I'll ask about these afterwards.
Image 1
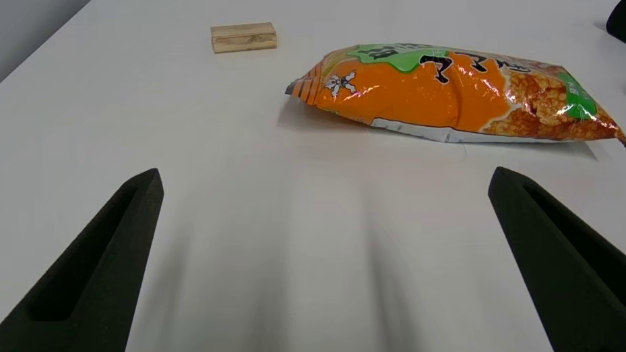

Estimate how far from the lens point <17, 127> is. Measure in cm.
31.5 centimetres
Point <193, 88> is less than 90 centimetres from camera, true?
yep
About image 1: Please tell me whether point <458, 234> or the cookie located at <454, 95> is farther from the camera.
the cookie located at <454, 95>
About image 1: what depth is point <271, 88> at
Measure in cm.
37.1 centimetres
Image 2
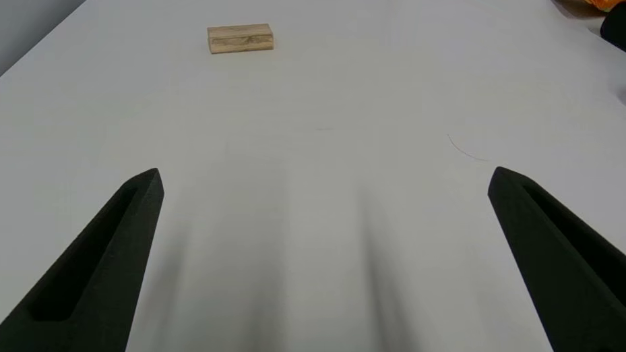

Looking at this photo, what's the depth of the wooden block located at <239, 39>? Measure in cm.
41.9 centimetres
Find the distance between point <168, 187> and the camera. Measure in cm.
26.6 centimetres
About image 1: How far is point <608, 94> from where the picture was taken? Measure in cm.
37.4 centimetres
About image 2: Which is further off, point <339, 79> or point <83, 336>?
point <339, 79>
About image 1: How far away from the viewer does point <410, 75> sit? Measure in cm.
29.2 centimetres
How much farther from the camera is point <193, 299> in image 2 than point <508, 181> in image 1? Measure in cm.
8.7 centimetres
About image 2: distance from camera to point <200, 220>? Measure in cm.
24.5 centimetres
